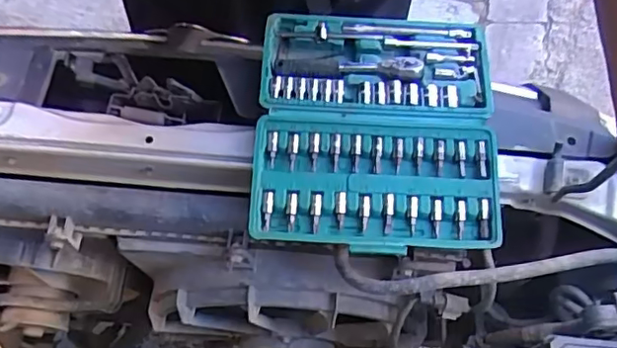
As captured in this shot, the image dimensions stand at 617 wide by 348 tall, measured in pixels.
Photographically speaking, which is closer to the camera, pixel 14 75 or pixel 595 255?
pixel 595 255

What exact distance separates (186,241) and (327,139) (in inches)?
7.18

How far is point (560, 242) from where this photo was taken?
623 millimetres

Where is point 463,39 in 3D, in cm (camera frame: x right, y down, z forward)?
(16.5, -14.3, 61.0)

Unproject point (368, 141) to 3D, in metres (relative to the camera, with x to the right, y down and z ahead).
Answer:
(0.058, -0.031, 0.558)

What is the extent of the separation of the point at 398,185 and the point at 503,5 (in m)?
1.487

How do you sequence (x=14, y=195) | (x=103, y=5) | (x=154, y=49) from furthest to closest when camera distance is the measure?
(x=103, y=5), (x=154, y=49), (x=14, y=195)

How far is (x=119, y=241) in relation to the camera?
0.601 meters

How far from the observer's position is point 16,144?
0.576m

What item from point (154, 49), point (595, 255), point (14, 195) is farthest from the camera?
point (154, 49)

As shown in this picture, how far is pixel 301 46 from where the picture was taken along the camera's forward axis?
0.617 m

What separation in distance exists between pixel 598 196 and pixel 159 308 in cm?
49.8

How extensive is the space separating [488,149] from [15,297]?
22.85 inches

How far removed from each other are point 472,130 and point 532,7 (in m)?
1.449

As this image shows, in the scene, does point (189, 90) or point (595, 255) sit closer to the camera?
point (595, 255)

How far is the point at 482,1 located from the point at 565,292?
142.9cm

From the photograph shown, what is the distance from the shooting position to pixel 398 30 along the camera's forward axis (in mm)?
615

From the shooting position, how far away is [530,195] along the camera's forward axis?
21.95 inches

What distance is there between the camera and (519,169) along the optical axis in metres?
0.563

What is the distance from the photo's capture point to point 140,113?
0.641 meters

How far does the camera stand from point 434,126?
561 millimetres

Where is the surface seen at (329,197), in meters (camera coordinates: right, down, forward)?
(0.020, 0.022, 0.539)

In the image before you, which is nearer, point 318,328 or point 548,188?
point 548,188
